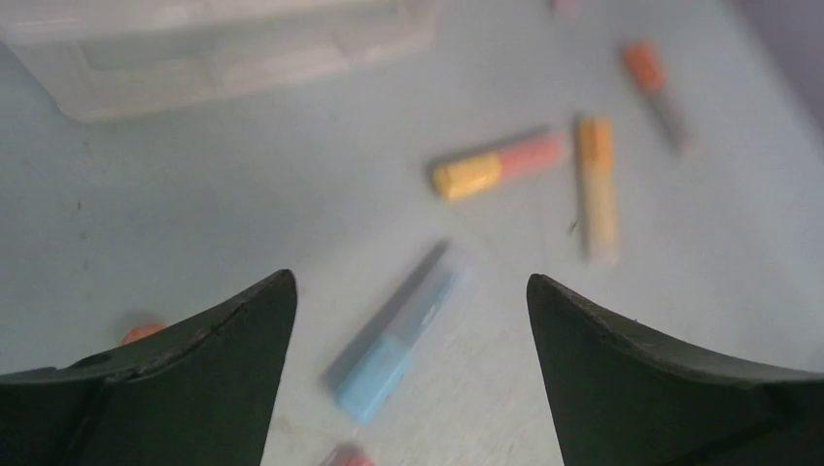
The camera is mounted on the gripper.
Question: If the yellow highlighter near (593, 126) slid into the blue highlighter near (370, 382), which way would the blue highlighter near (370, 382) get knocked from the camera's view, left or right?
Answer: Left.

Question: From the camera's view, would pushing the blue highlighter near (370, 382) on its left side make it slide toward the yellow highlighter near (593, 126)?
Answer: Yes.

